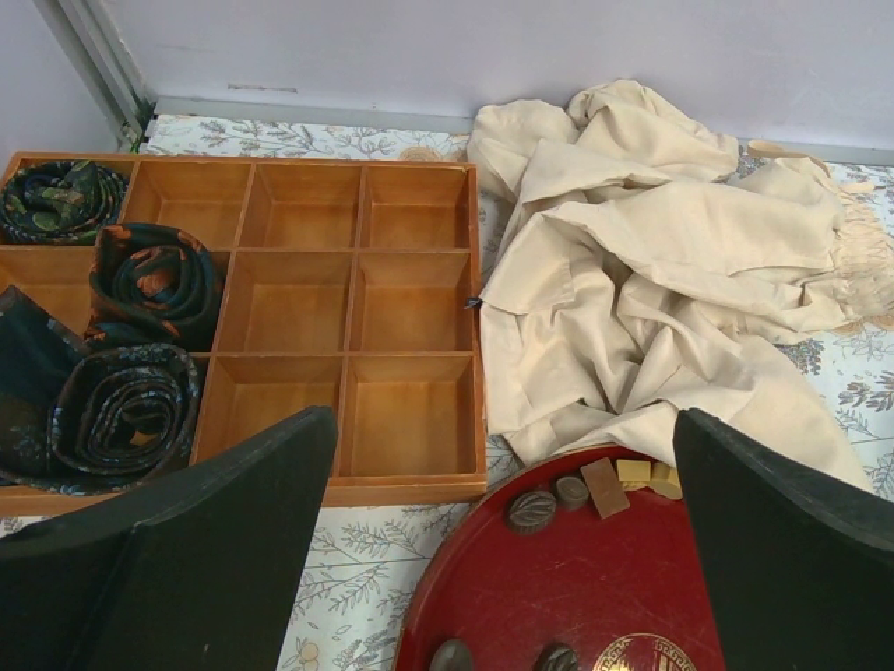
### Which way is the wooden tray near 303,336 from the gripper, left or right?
Left.

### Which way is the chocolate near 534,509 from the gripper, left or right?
Right.

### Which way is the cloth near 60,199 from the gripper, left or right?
Left.

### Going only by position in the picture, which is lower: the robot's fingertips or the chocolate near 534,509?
The chocolate near 534,509.

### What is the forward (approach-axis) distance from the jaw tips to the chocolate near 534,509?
About 0.083 metres.

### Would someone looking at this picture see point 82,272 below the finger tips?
No.

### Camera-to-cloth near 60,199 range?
About 0.391 metres.

